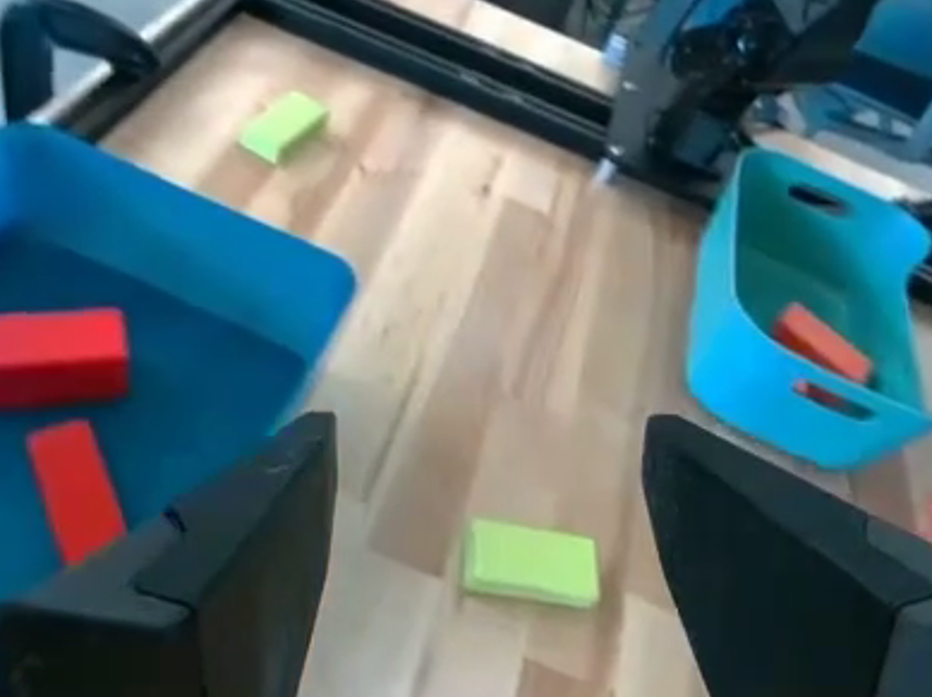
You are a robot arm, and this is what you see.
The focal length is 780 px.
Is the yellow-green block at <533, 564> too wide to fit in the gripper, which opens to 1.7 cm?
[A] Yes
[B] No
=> [A] Yes
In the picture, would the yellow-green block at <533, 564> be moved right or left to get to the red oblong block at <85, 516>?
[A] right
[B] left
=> [B] left
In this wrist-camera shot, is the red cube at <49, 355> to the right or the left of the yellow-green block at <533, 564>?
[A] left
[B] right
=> [A] left
